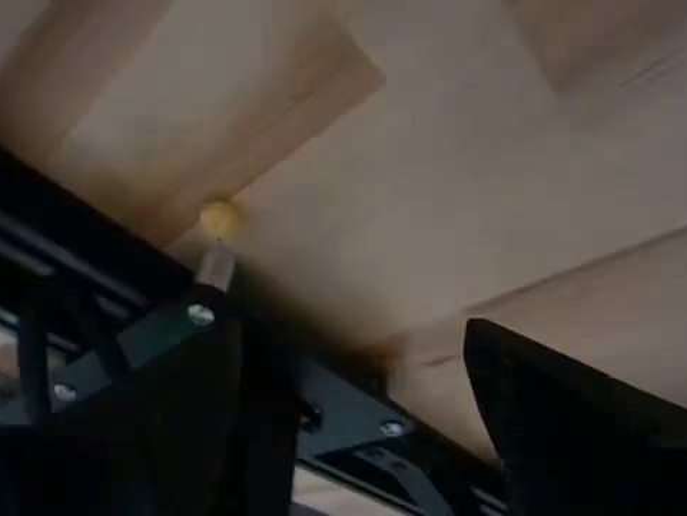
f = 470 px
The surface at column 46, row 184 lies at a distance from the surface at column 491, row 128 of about 0.134 m.
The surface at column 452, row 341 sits 0.196 m from the camera.
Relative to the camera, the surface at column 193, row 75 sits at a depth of 0.114 m.
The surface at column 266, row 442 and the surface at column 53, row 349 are 0.098 m apart.
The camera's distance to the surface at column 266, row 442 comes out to 0.169 m.
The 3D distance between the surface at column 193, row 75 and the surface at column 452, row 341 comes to 0.142 m.
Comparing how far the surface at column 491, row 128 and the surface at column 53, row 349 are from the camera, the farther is the surface at column 53, row 349.
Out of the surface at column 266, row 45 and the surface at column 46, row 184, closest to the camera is the surface at column 266, row 45.
